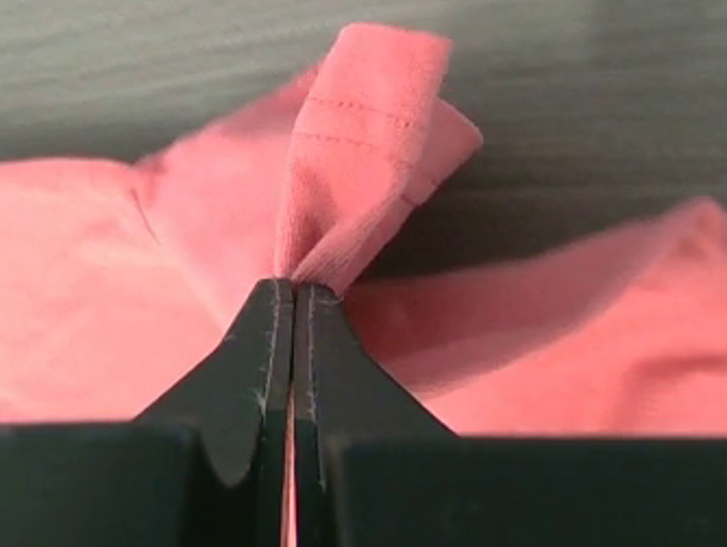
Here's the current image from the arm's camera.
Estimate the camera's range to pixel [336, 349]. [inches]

roughly 4.3 inches

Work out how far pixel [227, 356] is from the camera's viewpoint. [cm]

roughly 10.6 centimetres

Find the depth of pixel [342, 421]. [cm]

roughly 8.7 centimetres

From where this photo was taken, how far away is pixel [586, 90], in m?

roughly 0.239 metres

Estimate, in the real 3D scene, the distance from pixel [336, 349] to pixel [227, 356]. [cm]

roughly 1.4 centimetres

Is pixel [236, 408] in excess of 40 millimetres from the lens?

yes

